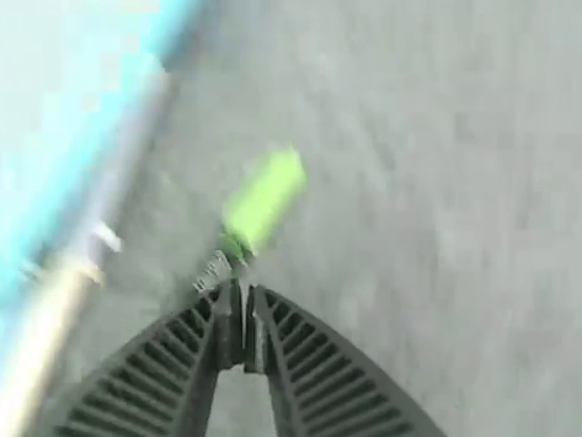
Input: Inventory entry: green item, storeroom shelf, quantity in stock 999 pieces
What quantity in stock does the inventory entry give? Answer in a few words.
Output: 999 pieces
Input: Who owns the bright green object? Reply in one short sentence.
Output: I can't tell who owns it from the photo.
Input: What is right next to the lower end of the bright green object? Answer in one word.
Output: Gripper
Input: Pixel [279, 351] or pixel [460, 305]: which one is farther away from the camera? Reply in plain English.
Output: The more distant is pixel [460, 305].
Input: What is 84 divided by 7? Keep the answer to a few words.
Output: 12
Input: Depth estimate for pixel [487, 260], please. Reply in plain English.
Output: Roughly 9.3 inches.
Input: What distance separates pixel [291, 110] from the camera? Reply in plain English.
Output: It's about 8.7 inches away.
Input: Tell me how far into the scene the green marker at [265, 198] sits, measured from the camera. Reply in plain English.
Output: Looks like 7.8 inches.
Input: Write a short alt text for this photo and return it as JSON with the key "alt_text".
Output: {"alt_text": "A blurry view of dark ridged gripper fingers by a bright green object on a grey surface"}
